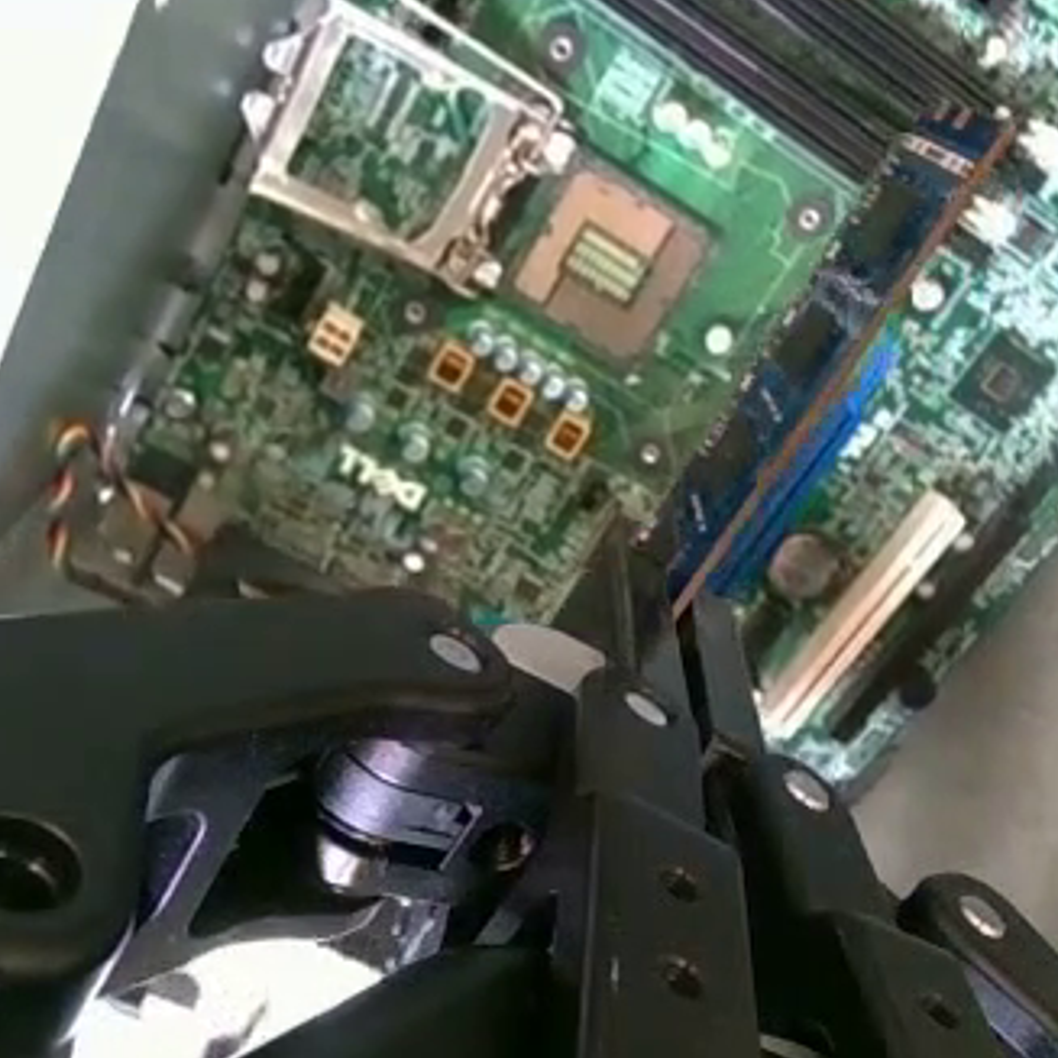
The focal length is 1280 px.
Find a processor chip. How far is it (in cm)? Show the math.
Position in the image: (613, 257)
Edges: (569, 330), (648, 196)
Span in pixels = √((648 − 569)² + (330 − 196)²) = 156 px
True span ≈ 3.9 cm
Distance = focal length × true span / span in pixels = 1280 × 3.9 / 156 = 32.0 cm
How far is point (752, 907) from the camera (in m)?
0.110
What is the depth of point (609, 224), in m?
0.327
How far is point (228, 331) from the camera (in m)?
0.340
